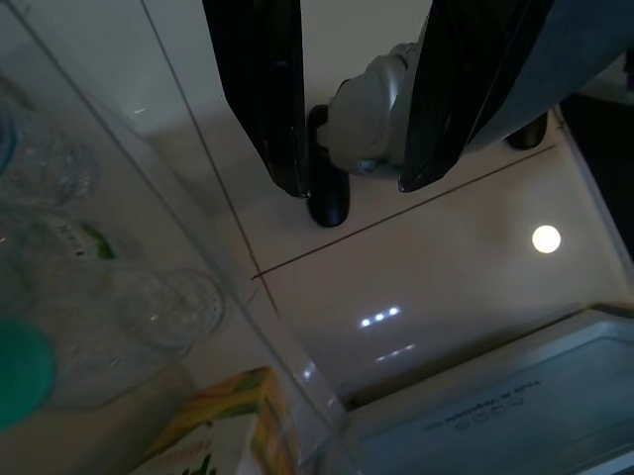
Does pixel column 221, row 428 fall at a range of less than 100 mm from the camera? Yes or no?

no

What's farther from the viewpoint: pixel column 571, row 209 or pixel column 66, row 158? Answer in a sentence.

Checking pixel column 571, row 209 against pixel column 66, row 158, the farther from the camera turns out to be pixel column 571, row 209.

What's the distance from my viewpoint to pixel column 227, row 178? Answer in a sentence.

Along the camera's viewing axis, pixel column 227, row 178 is 636 mm out.

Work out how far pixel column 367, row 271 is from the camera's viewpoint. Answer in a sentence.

The image puts pixel column 367, row 271 at a depth of 660 mm.

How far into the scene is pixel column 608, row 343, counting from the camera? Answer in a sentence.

Pixel column 608, row 343 appears at a camera distance of 560 mm.

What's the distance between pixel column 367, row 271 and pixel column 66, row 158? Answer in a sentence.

Pixel column 66, row 158 lies at a distance from pixel column 367, row 271 of about 482 mm.

